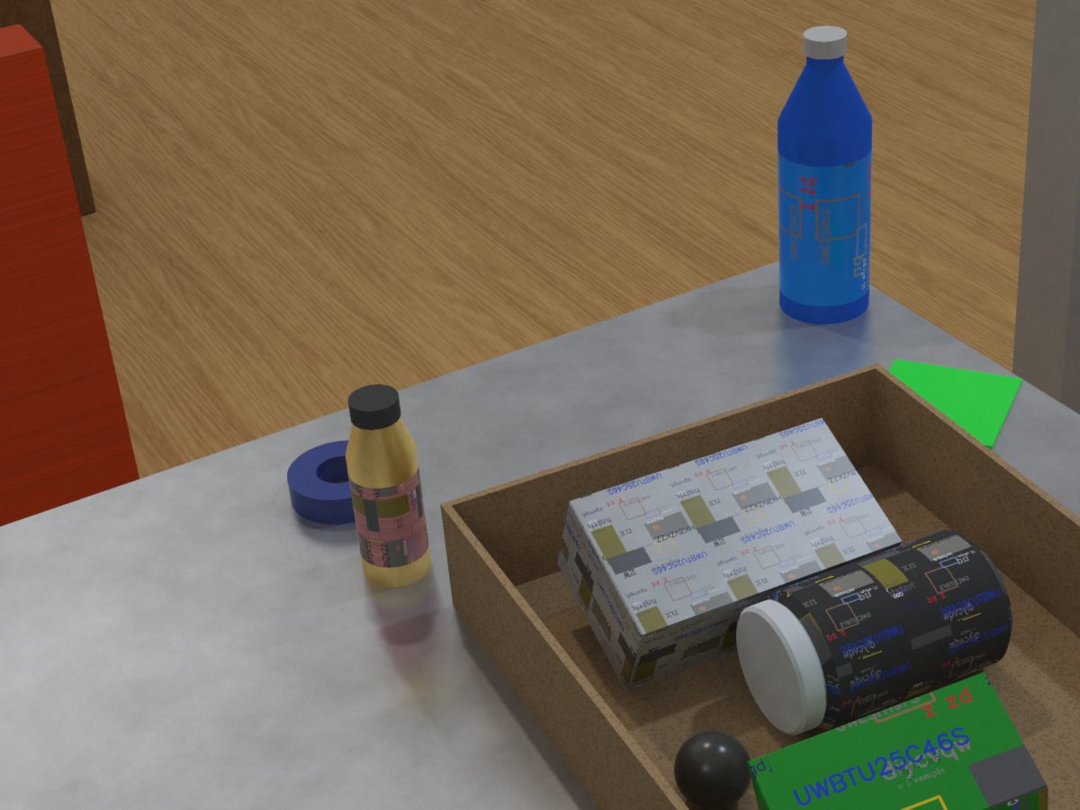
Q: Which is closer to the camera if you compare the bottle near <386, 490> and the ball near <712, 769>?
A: the ball
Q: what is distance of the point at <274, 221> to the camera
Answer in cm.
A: 373.6 centimetres
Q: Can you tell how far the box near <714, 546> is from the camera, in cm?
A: 104.4 centimetres
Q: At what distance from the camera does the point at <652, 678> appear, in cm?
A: 105.8 centimetres
